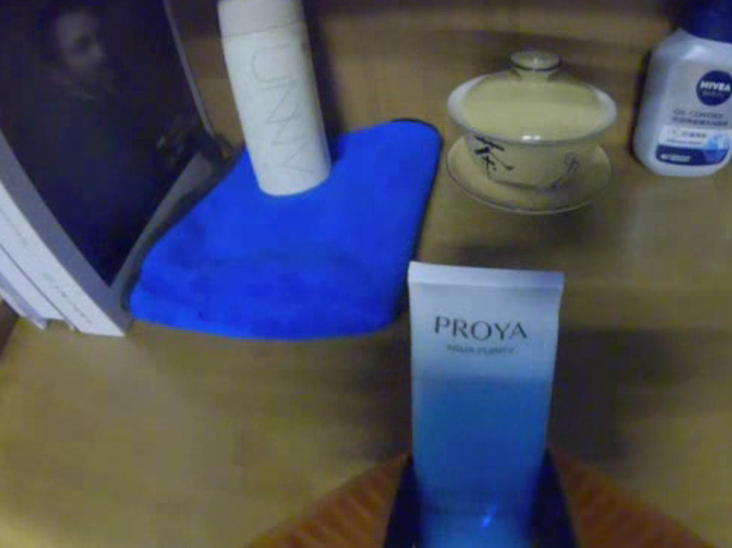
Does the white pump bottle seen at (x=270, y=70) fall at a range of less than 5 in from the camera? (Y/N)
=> N
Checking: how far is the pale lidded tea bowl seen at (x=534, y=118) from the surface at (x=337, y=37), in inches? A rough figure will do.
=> Around 5 in, point to point.
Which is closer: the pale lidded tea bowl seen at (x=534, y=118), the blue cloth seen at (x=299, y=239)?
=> I'd say the pale lidded tea bowl.
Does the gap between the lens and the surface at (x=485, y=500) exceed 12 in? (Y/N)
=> N
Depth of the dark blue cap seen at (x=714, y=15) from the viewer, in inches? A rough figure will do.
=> 6 in.
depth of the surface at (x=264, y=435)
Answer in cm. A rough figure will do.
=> It's roughly 17 cm from the lens.
